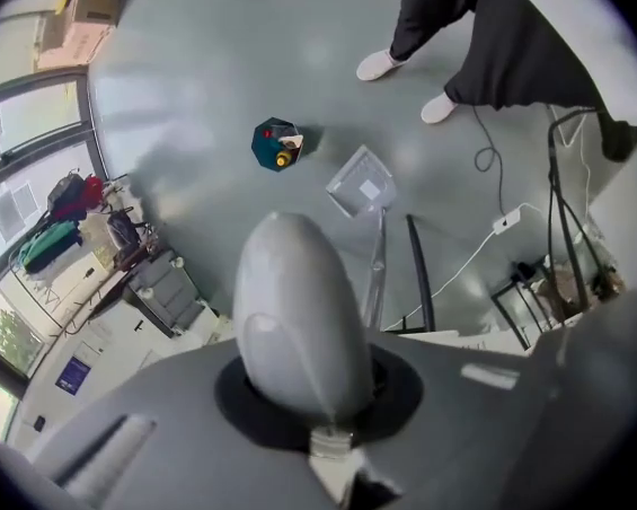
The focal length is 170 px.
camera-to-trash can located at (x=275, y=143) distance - 66.7 cm
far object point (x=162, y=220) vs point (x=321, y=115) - Point (x=162, y=220)
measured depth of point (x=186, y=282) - 179.8 cm
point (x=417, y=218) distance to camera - 97.7 cm
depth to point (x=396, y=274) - 131.5 cm
